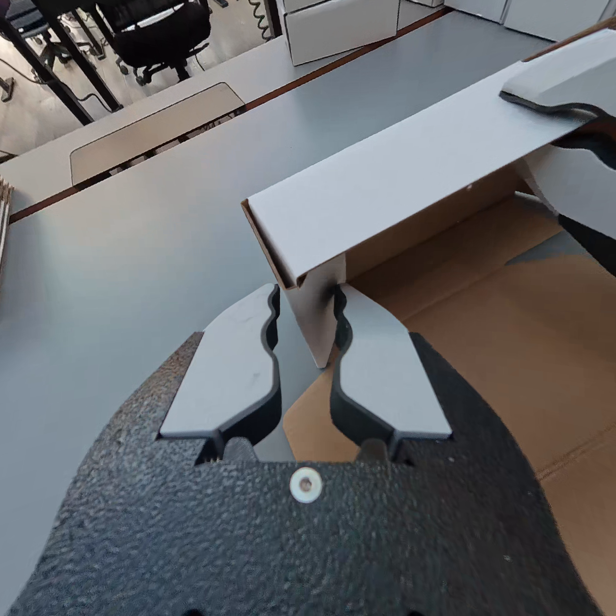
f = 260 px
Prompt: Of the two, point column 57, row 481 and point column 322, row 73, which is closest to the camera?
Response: point column 57, row 481

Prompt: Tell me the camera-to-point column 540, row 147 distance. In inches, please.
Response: around 3.9 inches

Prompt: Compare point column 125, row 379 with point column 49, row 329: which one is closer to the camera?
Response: point column 125, row 379

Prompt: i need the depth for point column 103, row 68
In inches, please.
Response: around 100.7 inches

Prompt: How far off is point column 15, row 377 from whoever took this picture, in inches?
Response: around 8.5 inches

